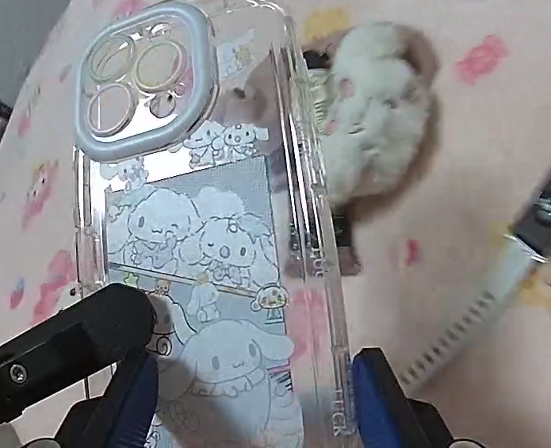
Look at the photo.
**Tell me the distance from the viewpoint to the spot at pixel (209, 76).**
Somewhere near 13.9 cm.

**Let me know the depth of the spot at pixel (140, 315).**
Looks like 12.7 cm.

**I'm trying to figure out how much farther back the spot at pixel (542, 241) is than the spot at pixel (151, 280). Any idea?**
By about 6.0 cm.

**Tell me which of the spot at pixel (309, 271) and the spot at pixel (103, 12) sits nearer to the lens.**
Looks like the spot at pixel (309, 271).

**Depth to the spot at pixel (217, 181), please.**
Estimated at 13.5 cm.

**how far apart the spot at pixel (151, 280) and the spot at pixel (103, 12)**
approx 57.8 cm

**Distance of the spot at pixel (217, 181) relative to the spot at pixel (209, 76)?**
Looks like 3.2 cm.

**Using depth, how far is the spot at pixel (542, 241) from the spot at pixel (140, 315)?**
I'd say 17.2 cm.

